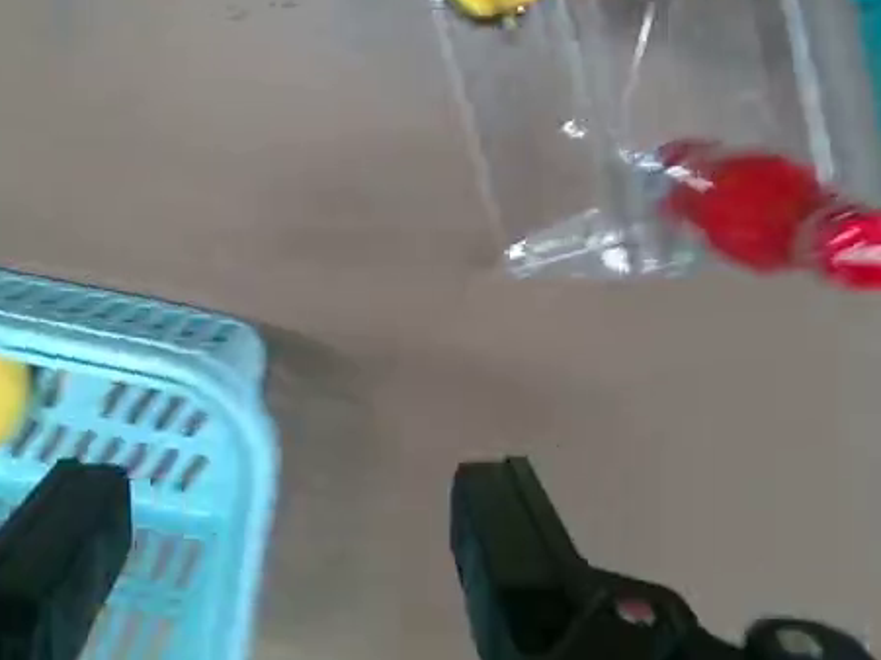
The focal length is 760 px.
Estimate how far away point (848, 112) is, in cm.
34.1
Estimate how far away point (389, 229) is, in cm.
52.5
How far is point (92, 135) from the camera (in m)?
0.529
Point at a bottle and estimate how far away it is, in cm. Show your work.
Pixel: (756, 204)
Opposite edges: (760, 272), (806, 167)
Span in the image = sqrt((806 - 760)^2 + (272 - 167)^2) = 115 px
Physical span ≈ 4.6 cm
Distance from the camera = focal length * physical span / span in the image = 760 * 4.6 / 115 = 30.4 cm
